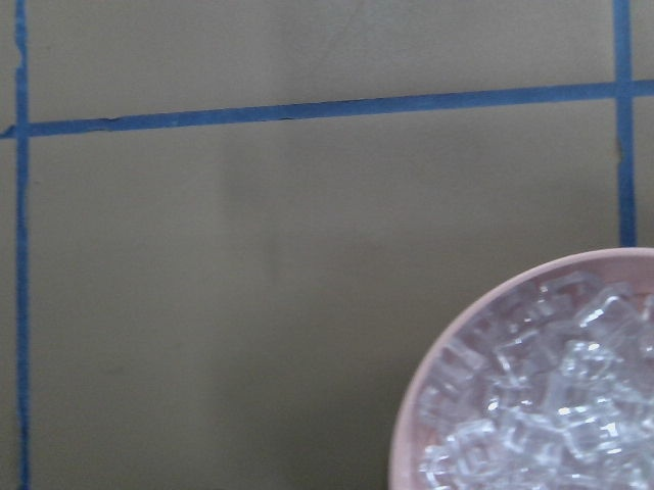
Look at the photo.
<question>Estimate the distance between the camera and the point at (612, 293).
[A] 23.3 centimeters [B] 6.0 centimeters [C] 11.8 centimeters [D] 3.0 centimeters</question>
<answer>[A] 23.3 centimeters</answer>
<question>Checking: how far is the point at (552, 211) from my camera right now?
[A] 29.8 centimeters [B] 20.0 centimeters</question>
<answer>[A] 29.8 centimeters</answer>
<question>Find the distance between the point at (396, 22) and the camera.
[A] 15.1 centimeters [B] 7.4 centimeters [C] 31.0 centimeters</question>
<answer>[C] 31.0 centimeters</answer>
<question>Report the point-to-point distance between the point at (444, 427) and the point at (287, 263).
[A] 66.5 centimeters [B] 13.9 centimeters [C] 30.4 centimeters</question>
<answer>[B] 13.9 centimeters</answer>
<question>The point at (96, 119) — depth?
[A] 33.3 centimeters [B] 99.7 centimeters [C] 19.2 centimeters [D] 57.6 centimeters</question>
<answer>[A] 33.3 centimeters</answer>
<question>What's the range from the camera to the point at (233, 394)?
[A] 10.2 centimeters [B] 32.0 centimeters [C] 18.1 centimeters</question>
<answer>[B] 32.0 centimeters</answer>
